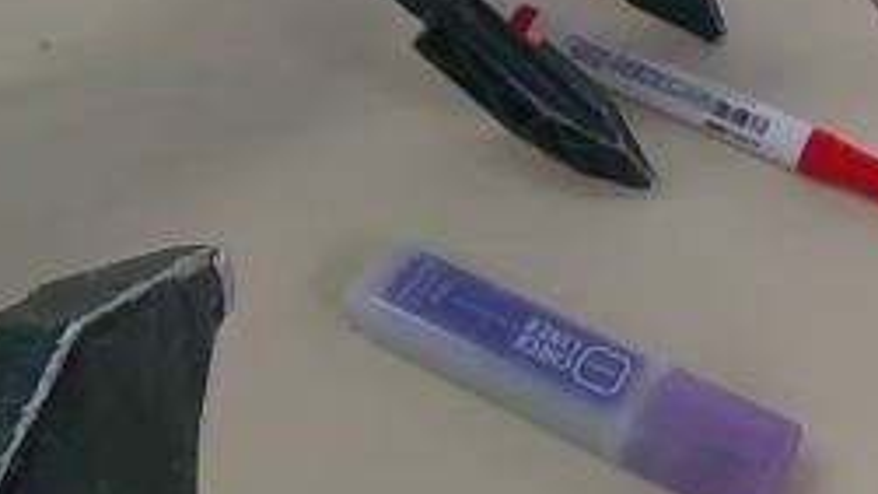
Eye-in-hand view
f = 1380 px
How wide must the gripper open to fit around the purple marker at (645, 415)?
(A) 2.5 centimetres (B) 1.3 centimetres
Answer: A
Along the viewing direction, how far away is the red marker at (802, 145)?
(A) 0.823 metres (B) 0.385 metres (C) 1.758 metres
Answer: B
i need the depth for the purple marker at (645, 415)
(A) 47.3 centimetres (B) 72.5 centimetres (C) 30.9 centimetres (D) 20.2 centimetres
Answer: C
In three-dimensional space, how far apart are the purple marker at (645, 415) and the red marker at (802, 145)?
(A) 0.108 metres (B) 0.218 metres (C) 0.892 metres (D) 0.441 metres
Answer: A
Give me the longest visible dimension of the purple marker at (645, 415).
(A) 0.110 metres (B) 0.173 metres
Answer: A
